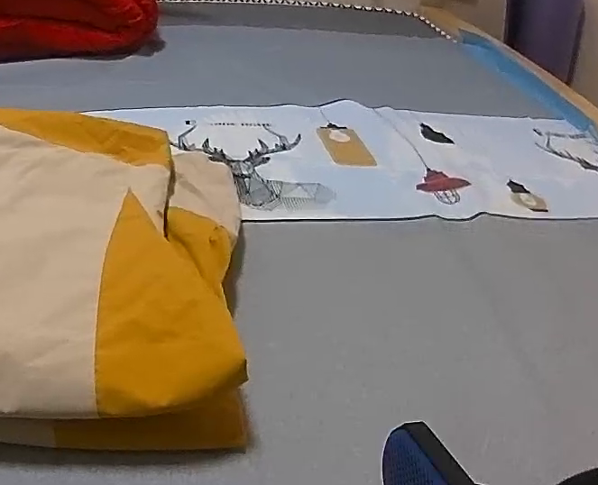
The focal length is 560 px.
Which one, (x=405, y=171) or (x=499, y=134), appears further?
(x=499, y=134)

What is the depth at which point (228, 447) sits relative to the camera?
34.4cm

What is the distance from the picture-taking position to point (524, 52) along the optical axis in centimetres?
140.1

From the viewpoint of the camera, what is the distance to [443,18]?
1439 millimetres

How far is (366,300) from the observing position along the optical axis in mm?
493

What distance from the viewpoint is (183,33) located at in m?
1.144

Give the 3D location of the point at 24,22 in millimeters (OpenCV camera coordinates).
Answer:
(-489, -422, 892)

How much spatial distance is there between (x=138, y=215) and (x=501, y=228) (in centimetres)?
42.0

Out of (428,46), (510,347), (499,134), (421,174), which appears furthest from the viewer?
(428,46)

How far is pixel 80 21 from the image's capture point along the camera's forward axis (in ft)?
3.040

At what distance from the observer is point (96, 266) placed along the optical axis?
36.6 centimetres

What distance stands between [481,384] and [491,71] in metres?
0.928

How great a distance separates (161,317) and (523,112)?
880 millimetres

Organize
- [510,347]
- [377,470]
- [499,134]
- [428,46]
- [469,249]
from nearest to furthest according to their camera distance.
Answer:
1. [377,470]
2. [510,347]
3. [469,249]
4. [499,134]
5. [428,46]

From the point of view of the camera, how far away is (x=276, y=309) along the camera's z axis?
0.468 meters

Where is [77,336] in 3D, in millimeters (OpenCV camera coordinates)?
(-132, 57, 312)

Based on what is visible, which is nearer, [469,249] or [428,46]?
[469,249]

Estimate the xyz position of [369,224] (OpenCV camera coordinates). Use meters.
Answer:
(0.077, -0.020, 0.601)

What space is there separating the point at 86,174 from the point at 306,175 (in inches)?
11.20

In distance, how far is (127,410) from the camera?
0.971 ft

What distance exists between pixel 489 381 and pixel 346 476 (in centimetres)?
15.8

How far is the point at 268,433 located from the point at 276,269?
182 millimetres

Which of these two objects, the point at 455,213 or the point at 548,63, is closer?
the point at 455,213
